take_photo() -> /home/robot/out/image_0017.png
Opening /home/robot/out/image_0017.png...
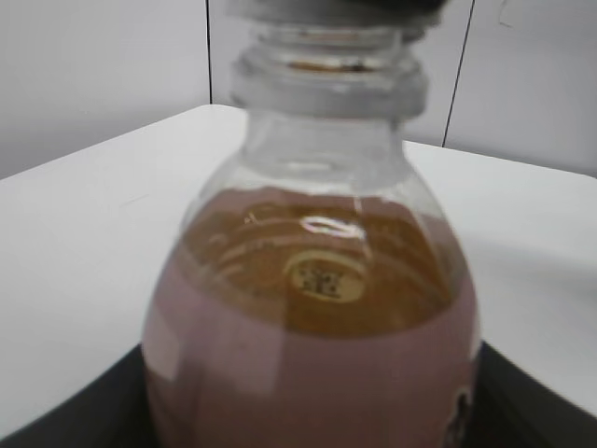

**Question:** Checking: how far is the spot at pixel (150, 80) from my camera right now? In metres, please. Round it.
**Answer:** approx. 0.63 meters

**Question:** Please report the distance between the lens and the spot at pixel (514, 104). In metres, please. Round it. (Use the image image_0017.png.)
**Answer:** approx. 0.52 meters

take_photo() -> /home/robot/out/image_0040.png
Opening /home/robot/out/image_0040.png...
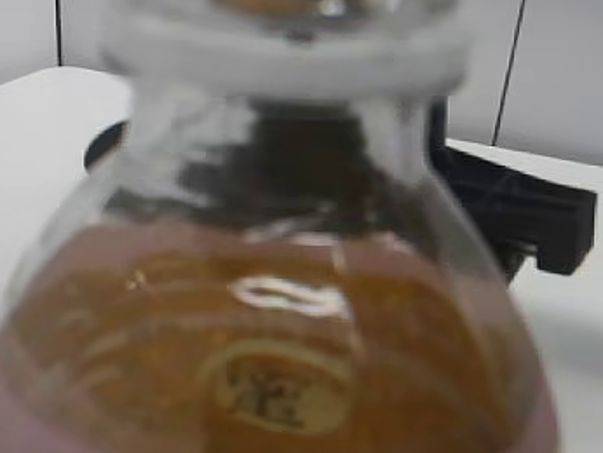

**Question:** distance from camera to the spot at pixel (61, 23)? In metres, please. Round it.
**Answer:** approx. 0.72 meters

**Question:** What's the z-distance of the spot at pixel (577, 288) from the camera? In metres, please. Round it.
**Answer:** approx. 0.41 meters

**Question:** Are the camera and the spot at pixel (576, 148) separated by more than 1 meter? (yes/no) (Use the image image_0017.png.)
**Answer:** no

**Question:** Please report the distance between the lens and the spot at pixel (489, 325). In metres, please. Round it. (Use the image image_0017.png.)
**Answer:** approx. 0.28 meters

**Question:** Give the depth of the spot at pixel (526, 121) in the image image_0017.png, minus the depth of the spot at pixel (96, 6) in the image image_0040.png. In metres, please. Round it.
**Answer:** -0.18 meters

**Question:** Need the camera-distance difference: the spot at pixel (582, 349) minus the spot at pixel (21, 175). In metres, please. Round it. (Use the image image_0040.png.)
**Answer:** approx. -0.13 meters

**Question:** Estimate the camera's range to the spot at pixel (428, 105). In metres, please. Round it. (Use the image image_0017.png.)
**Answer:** approx. 0.57 meters

